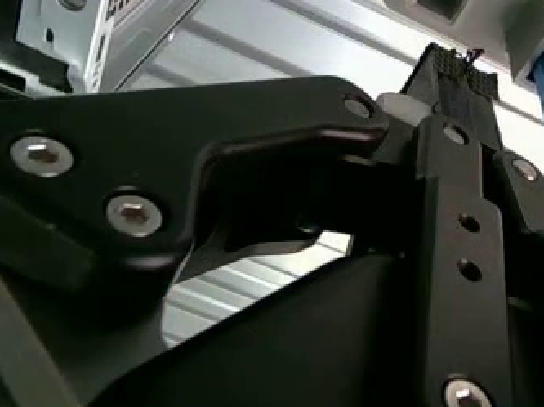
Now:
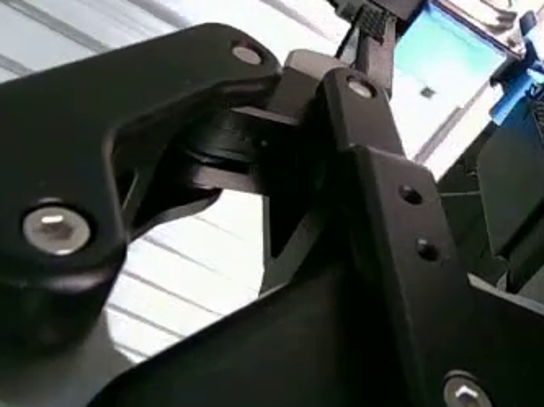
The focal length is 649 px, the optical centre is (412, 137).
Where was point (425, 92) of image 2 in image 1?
out of view
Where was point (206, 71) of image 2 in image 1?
on the gripper
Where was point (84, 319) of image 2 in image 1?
on the gripper
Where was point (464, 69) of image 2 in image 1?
out of view
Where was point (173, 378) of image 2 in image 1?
on the gripper
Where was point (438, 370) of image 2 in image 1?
on the gripper
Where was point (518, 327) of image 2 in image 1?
on the gripper
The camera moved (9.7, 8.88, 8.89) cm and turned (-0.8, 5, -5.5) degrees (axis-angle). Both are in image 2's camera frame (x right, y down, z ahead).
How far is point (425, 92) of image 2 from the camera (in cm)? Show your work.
In image 1: out of view, so can't triangulate
Depth ≈ 35.9 cm
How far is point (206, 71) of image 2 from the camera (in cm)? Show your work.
In image 1: it moves with the camera, so can't triangulate
Depth ≈ 9.6 cm
